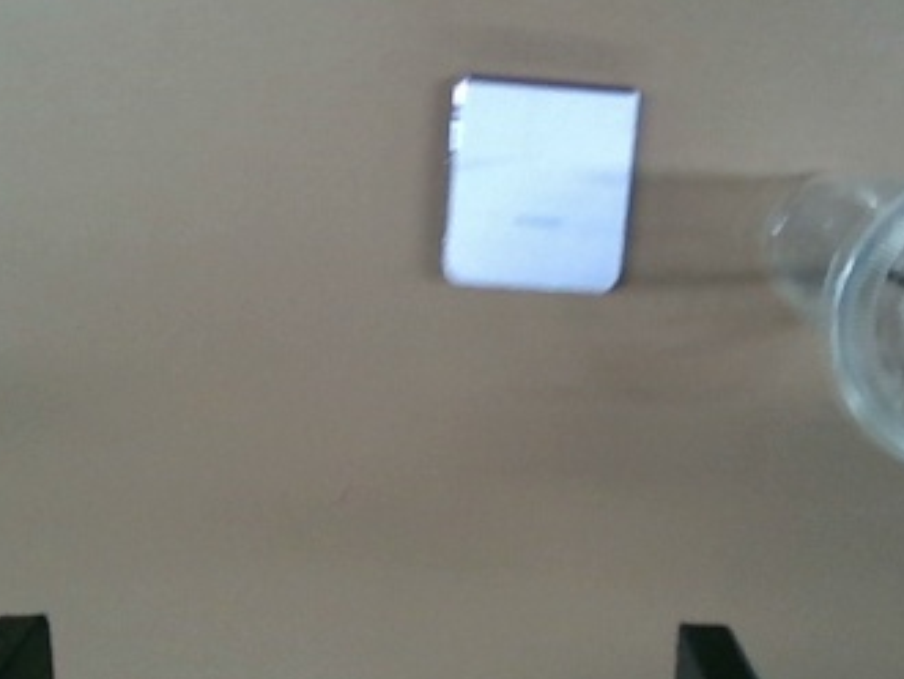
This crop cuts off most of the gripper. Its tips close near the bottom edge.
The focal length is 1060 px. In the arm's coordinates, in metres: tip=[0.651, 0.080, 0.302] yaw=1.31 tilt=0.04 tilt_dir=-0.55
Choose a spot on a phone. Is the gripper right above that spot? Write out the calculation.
Phone: pixel (538, 203)
Going straight down, the gripper lands at: (422, 292)
Error right in the picture ≈ 0.051 m
Error up in the picture ≈ 0.039 m
Picture right, in the arm's axes = (cos(yaw), sin(yaw)) = (cos(1.31), sin(1.31)) = (0.258, 0.966)
Picture up, in the arm's axes = (-sin(yaw), cos(yaw)) = (-0.966, 0.258)
Move = error right · picture right + error up · picture up = 0.051 · (0.258, 0.966) + 0.039 · (-0.966, 0.258) = (-0.025, 0.059) m
Goal = tip + move = (0.651, 0.080) + (-0.025, 0.059) = (0.626, 0.139) m
Distance to move = √((-0.025)² + 0.059²) = 0.064 m
Lined up (within 0.02 m)? 0.064 ≥ 0.02, so no
